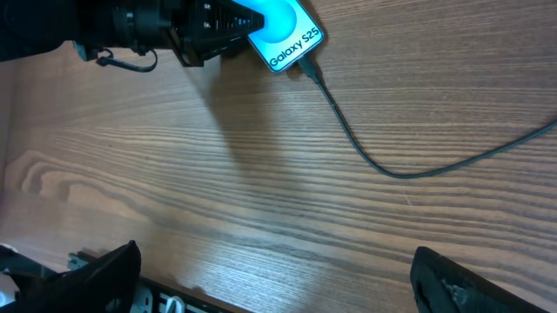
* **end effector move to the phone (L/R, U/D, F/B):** 0.015 m to the right, then 0.063 m up, then 0.267 m forward
